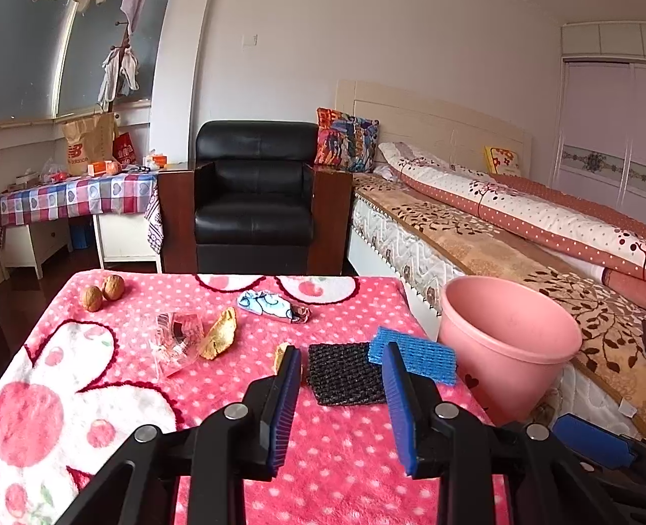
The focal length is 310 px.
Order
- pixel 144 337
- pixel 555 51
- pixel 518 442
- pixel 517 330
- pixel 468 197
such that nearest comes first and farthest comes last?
pixel 518 442, pixel 144 337, pixel 517 330, pixel 468 197, pixel 555 51

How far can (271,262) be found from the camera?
4.815 ft

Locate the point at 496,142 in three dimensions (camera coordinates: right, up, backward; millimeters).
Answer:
(1382, 990, -2080)

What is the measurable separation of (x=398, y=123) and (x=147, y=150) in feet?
5.661

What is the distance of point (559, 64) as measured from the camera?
1.957 m

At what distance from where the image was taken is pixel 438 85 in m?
1.924

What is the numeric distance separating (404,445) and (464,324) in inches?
11.52

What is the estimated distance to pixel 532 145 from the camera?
7.294 ft

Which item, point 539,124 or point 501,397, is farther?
point 539,124

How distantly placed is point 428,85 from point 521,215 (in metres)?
1.663

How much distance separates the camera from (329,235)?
1.478 meters

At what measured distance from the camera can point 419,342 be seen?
30.3 centimetres

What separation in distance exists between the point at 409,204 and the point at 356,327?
83.3 cm

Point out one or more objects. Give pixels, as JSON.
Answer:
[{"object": "peel scrap", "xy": [280, 354]}]

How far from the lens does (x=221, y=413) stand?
76 mm

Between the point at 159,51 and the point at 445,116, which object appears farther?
the point at 445,116

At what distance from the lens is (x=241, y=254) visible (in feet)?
4.651

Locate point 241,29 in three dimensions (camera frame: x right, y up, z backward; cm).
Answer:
(-56.9, 155.5, -158.3)
